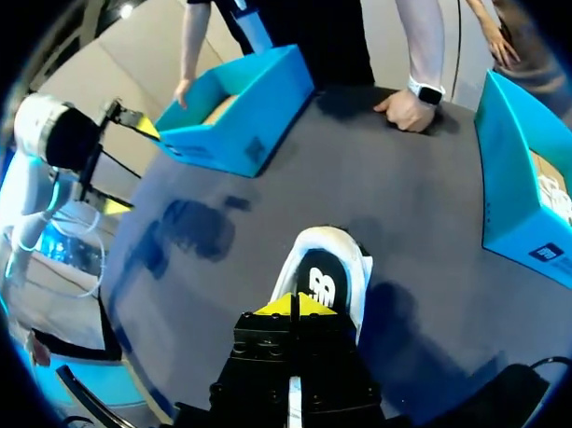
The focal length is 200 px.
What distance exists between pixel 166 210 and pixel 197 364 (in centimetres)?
37.8

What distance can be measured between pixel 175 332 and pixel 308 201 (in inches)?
14.41

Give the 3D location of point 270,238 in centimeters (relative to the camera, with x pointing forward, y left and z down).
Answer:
(30.5, 2.5, 3.8)

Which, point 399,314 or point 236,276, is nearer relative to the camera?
point 399,314

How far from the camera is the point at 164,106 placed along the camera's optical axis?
134.4 cm

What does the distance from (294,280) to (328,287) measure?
35mm

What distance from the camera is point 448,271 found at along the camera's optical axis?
0.610 ft

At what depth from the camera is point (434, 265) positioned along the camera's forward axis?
0.198 metres

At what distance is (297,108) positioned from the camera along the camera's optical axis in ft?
1.321

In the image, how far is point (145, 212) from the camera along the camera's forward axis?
1.674 feet

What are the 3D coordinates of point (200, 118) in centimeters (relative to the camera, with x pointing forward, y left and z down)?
(56.7, 29.4, -32.4)

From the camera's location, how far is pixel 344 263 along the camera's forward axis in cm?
15.5

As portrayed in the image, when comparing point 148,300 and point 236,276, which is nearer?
point 236,276

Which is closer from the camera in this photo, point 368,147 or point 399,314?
point 399,314

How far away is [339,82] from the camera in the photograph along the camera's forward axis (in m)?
0.420

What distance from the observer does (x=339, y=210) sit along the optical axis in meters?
0.282

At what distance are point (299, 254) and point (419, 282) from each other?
16.6 cm

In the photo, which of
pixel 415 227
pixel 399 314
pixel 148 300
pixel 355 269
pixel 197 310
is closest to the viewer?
pixel 355 269

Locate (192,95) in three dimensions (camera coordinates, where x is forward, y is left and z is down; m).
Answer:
(0.499, 0.305, -0.384)

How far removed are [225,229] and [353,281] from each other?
258mm

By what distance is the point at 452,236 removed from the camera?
20.1 cm

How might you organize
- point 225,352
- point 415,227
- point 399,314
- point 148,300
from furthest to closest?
1. point 148,300
2. point 225,352
3. point 415,227
4. point 399,314

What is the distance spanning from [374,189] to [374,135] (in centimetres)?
11.8
